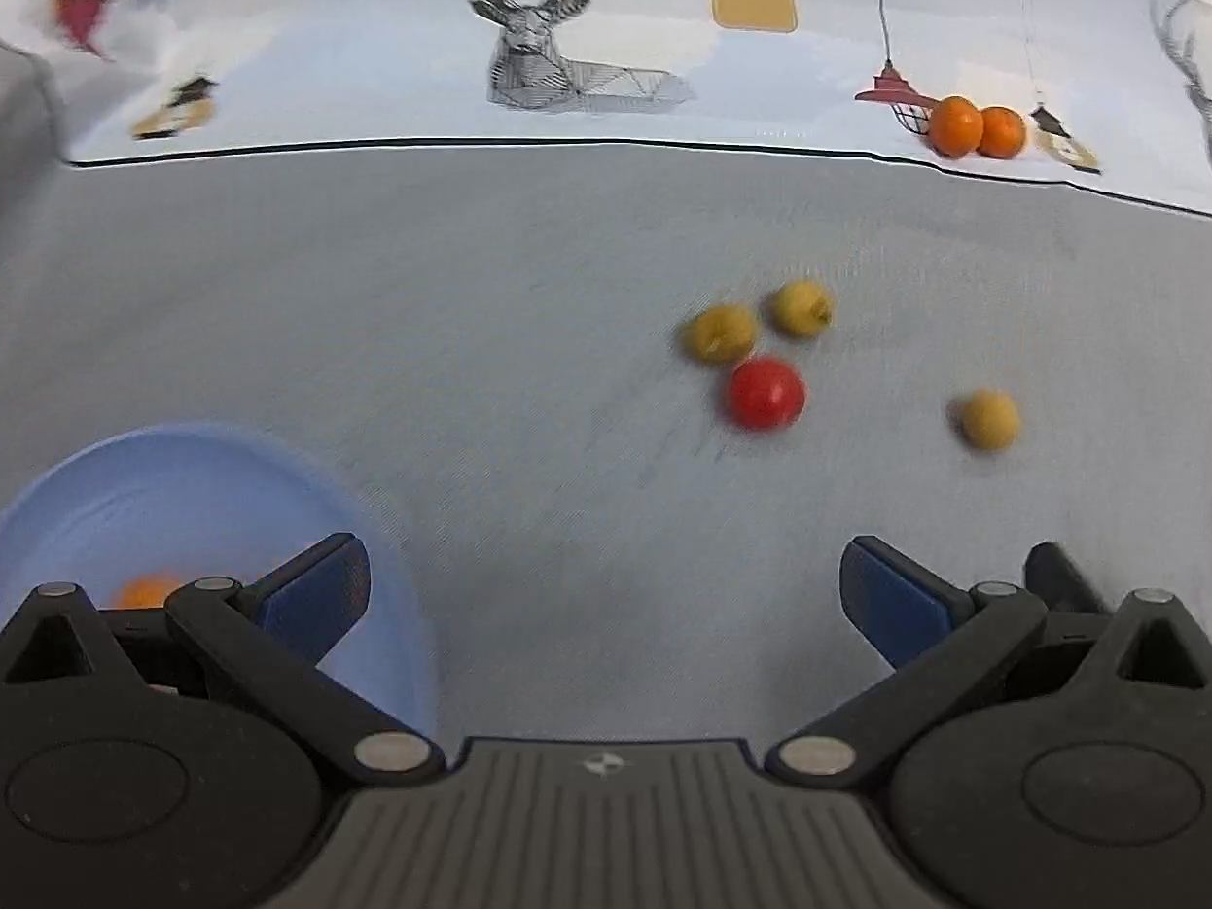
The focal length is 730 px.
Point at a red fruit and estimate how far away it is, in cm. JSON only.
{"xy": [767, 395], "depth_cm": 28.1}
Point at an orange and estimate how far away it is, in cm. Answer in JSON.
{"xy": [957, 122], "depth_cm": 39.0}
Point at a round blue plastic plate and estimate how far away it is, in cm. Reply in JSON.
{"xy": [184, 500], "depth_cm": 23.5}
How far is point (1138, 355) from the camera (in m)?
0.331
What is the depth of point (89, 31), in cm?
33.4
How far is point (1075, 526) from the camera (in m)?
0.271
